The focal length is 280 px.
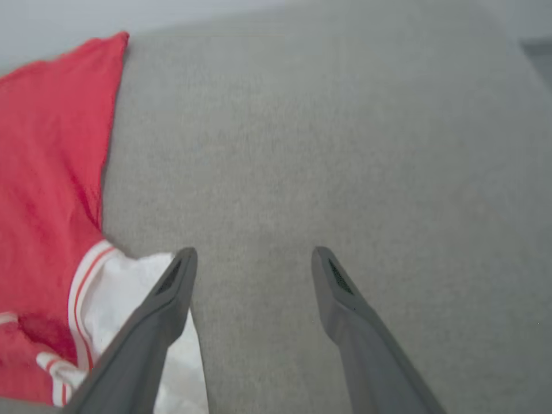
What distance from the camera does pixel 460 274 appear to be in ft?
0.661

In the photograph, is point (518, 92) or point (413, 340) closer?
point (413, 340)

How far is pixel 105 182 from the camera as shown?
0.245 m

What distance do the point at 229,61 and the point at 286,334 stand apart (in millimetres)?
282

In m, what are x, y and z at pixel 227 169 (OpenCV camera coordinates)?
(-0.042, -0.032, 0.242)

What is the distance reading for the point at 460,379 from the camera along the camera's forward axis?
0.588 feet

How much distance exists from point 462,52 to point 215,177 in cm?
28.3

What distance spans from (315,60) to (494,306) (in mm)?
264

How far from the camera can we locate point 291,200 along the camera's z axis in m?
0.228

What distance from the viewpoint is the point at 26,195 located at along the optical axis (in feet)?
0.801

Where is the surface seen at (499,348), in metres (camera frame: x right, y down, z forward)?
(0.138, 0.088, 0.184)

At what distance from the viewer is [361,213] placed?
0.726 ft

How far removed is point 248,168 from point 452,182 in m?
0.161

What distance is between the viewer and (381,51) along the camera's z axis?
304 millimetres

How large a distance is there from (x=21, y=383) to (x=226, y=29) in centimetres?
40.6

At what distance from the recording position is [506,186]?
0.227m

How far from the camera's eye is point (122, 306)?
199 millimetres

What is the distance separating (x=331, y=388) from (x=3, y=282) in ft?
0.890

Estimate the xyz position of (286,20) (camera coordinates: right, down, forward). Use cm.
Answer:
(1.2, -22.8, 34.2)
